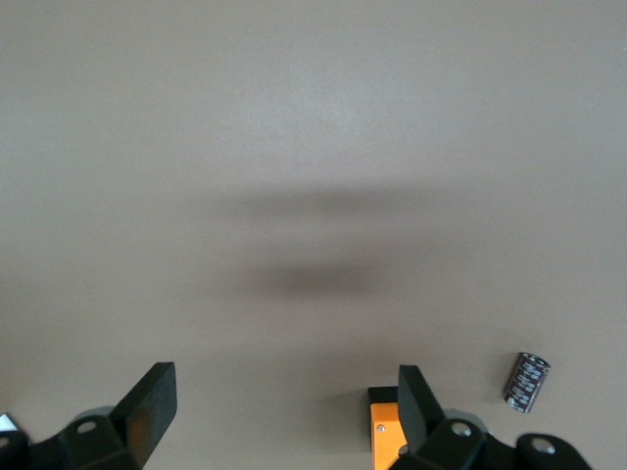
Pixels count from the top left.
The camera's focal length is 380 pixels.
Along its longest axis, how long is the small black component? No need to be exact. Roughly 0.07 meters.
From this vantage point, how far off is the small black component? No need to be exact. Roughly 0.43 meters.
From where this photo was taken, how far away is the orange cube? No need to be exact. Roughly 0.40 meters.
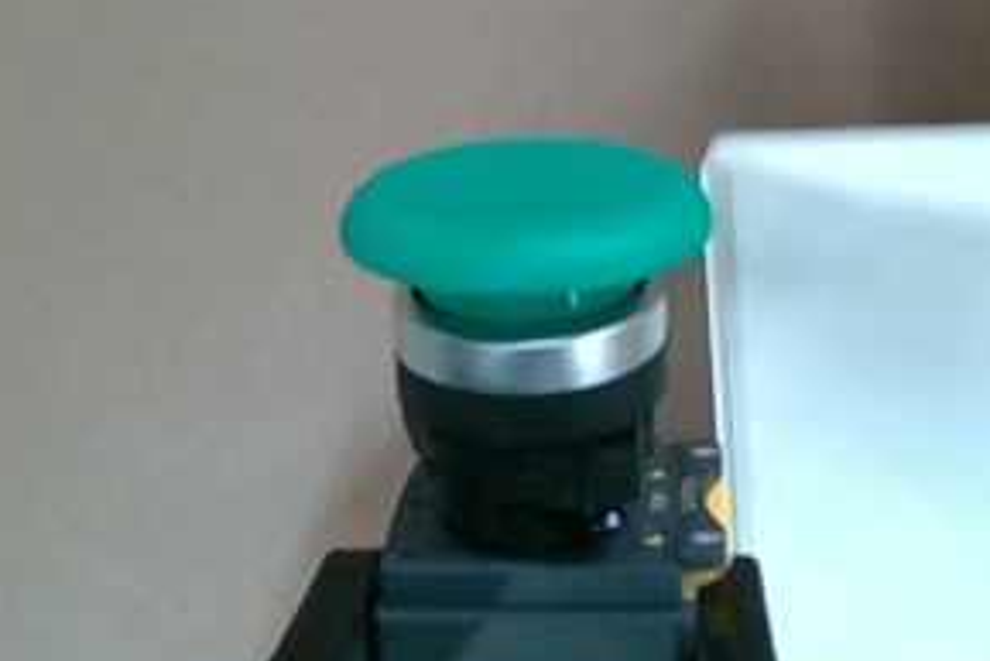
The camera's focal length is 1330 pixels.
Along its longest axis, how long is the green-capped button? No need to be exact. Roughly 0.04 meters.
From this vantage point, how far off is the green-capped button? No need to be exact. Roughly 0.13 meters.
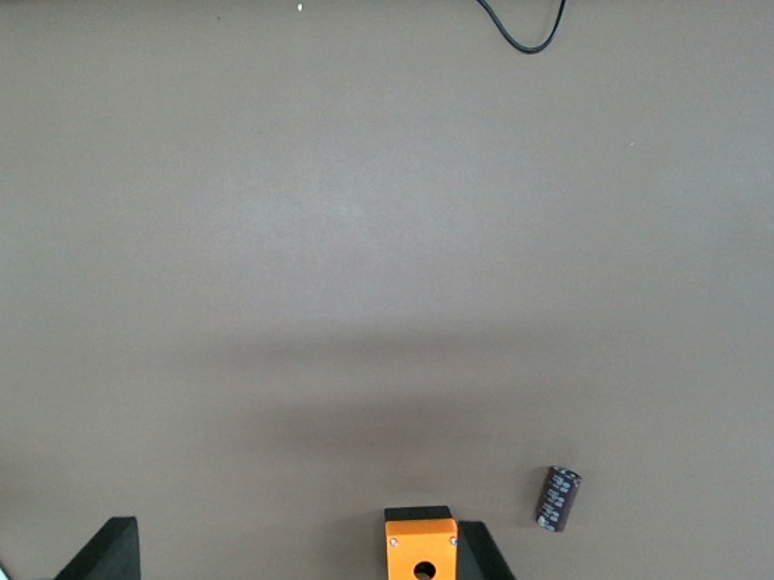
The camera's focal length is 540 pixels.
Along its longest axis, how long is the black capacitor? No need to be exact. Roughly 0.07 meters.
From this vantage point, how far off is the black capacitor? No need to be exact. Roughly 0.55 meters.
